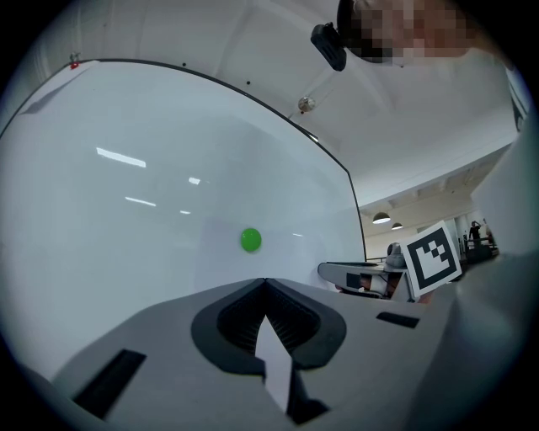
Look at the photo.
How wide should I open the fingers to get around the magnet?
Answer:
3.0cm
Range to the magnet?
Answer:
16.5cm
